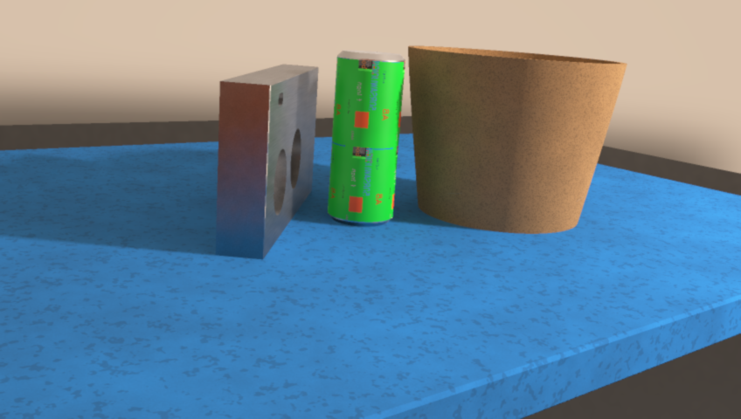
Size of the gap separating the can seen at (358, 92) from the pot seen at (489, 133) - 19mm
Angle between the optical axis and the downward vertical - 76°
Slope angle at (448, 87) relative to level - 82°
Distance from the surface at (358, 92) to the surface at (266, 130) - 113mm
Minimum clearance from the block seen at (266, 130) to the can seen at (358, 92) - 26mm
